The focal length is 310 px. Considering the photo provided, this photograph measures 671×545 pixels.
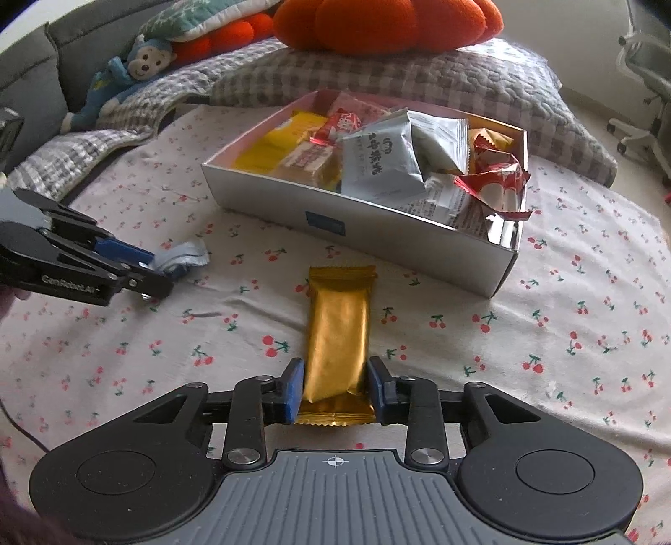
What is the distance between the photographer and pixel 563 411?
0.462 feet

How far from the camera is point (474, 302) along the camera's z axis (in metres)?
0.19

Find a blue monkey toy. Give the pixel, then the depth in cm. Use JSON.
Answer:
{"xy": [125, 75], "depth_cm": 46.6}

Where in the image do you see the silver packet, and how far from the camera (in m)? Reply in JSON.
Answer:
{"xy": [184, 253], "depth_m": 0.221}

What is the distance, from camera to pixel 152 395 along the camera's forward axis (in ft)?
0.56

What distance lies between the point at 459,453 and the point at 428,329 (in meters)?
0.08

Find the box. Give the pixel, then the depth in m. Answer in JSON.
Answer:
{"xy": [378, 234], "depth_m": 0.202}

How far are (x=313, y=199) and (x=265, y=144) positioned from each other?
0.10 metres

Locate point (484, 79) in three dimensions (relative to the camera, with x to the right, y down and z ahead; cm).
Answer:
(19.1, -27.2, 30.4)

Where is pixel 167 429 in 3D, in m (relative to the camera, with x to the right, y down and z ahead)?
(-0.040, 0.033, 0.061)

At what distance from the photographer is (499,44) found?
1.620 ft

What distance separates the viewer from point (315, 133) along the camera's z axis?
0.808 ft

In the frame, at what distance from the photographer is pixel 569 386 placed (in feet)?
0.49

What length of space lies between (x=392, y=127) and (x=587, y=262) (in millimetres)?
198

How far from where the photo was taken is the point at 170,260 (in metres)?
0.21

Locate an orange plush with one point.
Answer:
(378, 20)

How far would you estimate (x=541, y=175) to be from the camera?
0.27m

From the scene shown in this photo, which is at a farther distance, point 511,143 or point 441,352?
point 511,143

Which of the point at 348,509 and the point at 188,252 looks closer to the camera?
the point at 348,509

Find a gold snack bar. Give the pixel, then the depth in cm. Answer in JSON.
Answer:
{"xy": [337, 323], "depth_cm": 15.9}

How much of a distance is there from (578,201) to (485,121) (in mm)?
133

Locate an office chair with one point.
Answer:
(648, 64)

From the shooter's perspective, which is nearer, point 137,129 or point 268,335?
point 268,335
